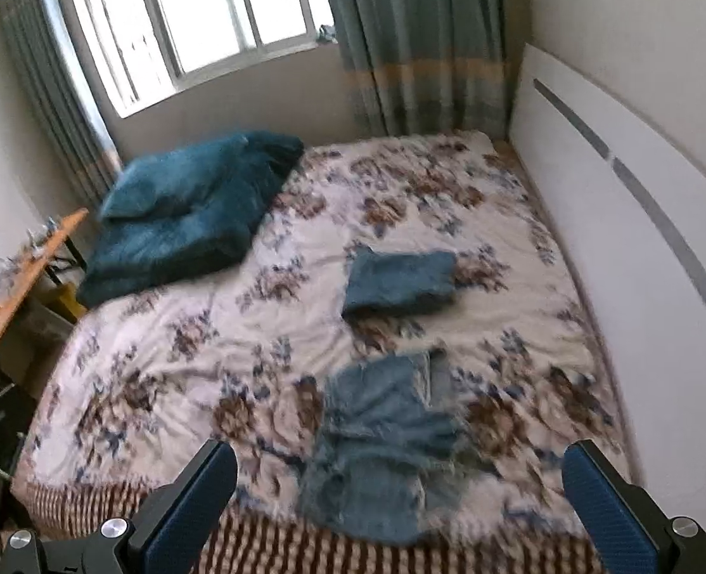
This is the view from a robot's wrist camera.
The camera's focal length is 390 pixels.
How far back from the lens is the white board located at <687, 255>? Roughly is fine. Approximately 0.54m
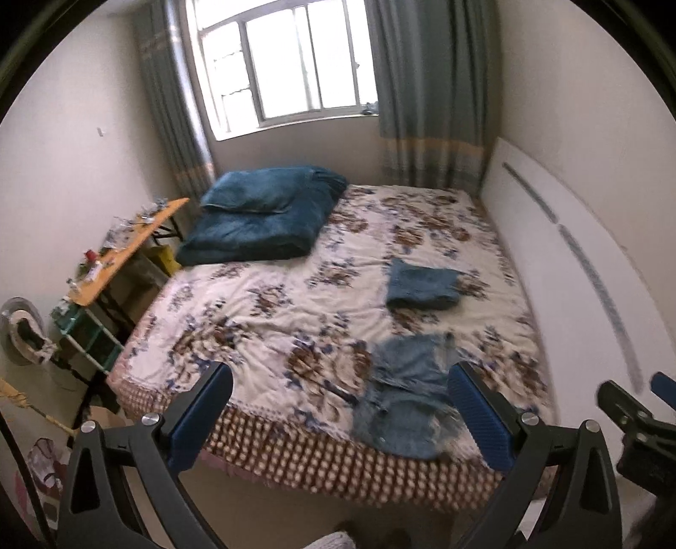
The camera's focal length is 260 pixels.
How far back from the lens is the surface at <266, 153>? Roughly is fine. Approximately 2.08m
